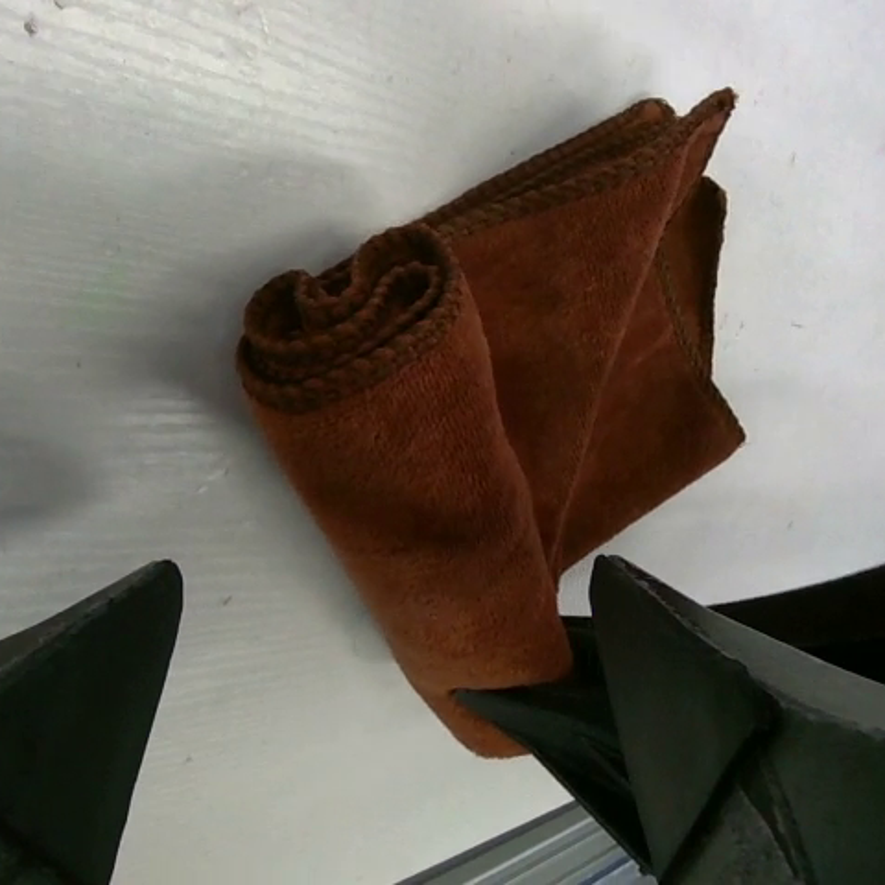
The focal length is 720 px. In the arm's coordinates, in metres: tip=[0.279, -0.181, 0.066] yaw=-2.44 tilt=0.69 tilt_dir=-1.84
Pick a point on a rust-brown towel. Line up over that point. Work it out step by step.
Rust-brown towel: at (482, 395)
Going straight down, the gripper lands at: (338, 522)
Offset right in the image ≈ 0.030 m
Offset up in the image ≈ 0.028 m
Image right, in the arm's axes = (cos(yaw), sin(yaw)) = (cos(-2.44), sin(-2.44)) = (-0.764, -0.645)
Image up, in the arm's axes = (-sin(yaw), cos(yaw)) = (0.645, -0.764)
Move = offset right × image right + offset up × image up = 0.030 × (-0.764, -0.645) + 0.028 × (0.645, -0.764) = (-0.005, -0.041) m
Target = tip + move = (0.279, -0.181) + (-0.005, -0.041) = (0.274, -0.222) m
Length of the move = √((-0.005)² + (-0.041)²) = 0.041 m
Lined up already (within 0.02 m)? 0.041 ≥ 0.02, so no
